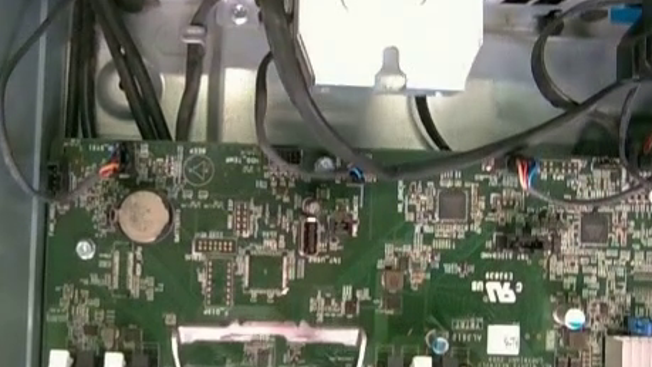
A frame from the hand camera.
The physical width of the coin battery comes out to 2 centimetres.
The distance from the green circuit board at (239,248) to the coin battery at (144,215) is 4 centimetres.
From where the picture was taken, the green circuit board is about 23 centimetres away.
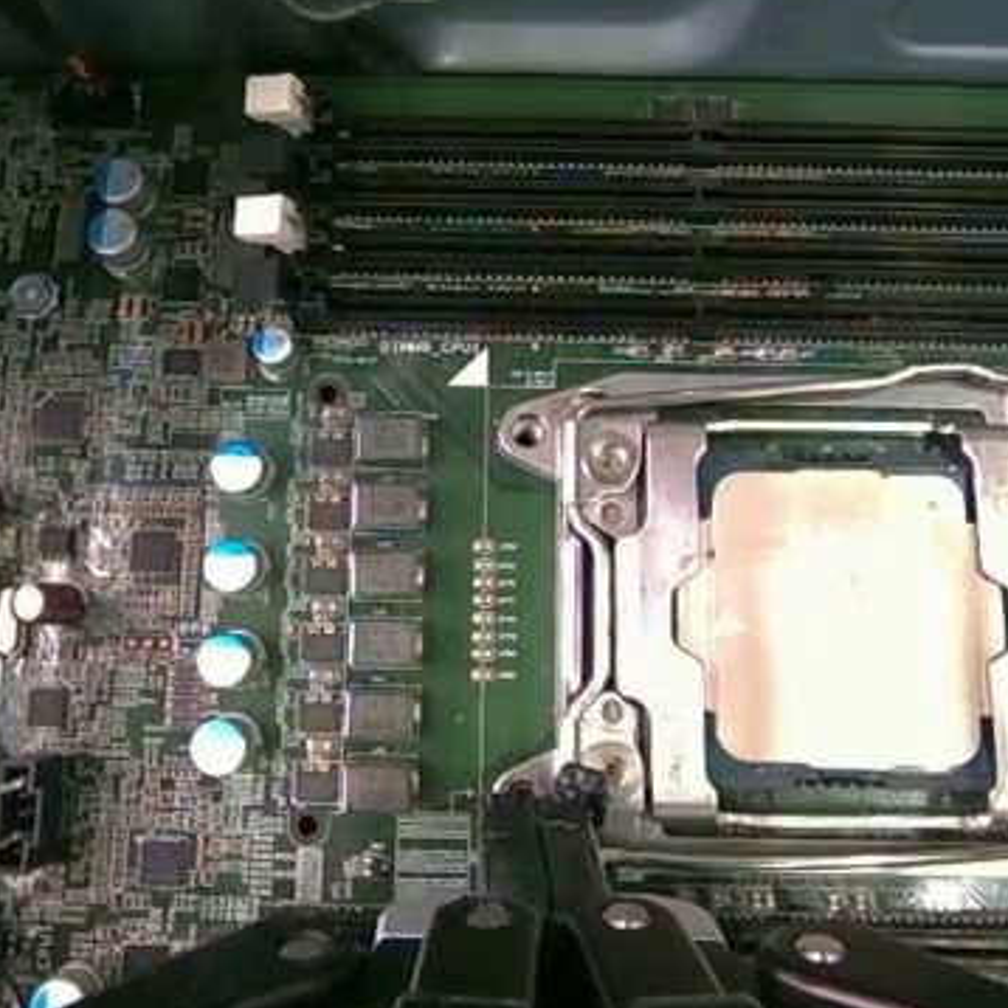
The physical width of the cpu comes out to 5 centimetres.
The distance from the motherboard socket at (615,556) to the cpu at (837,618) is 3 centimetres.
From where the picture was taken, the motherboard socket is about 17 centimetres away.
